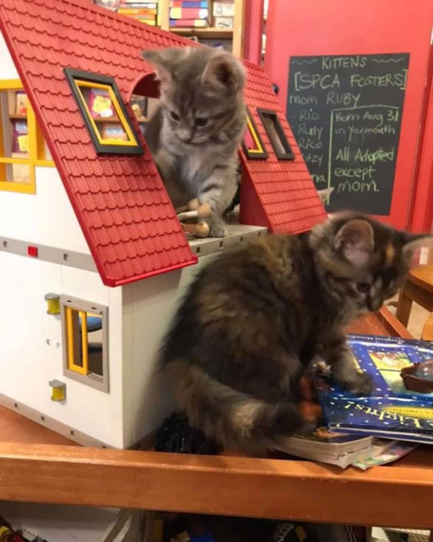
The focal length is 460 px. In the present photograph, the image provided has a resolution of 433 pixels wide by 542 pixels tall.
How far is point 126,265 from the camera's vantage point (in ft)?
2.21

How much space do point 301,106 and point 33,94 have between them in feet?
7.62

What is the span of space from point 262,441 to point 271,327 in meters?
0.19

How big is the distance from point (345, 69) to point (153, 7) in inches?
45.3

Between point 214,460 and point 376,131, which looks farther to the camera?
point 376,131

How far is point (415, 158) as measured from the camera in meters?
2.60

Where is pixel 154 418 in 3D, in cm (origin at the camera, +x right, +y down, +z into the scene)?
(-11, 26, 81)

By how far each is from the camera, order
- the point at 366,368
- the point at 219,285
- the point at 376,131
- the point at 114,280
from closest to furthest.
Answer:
the point at 114,280 → the point at 219,285 → the point at 366,368 → the point at 376,131

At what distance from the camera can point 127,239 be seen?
70 centimetres

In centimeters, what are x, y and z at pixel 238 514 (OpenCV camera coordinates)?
(3, 38, 72)

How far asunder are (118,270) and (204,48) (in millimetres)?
591

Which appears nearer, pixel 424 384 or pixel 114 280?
pixel 114 280

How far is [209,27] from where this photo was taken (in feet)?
8.66

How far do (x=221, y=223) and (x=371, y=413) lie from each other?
17.6 inches

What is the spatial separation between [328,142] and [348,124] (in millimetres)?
145

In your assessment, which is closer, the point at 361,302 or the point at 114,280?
the point at 114,280

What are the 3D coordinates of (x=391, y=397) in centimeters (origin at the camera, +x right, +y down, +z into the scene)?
(31, 23, 83)

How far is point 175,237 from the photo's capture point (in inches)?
30.5

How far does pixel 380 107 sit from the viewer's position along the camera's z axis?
259 cm

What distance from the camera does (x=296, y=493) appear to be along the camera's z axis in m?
0.70

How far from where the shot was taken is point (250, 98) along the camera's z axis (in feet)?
4.09

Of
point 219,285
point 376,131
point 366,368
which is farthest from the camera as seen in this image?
point 376,131

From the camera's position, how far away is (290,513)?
711 mm
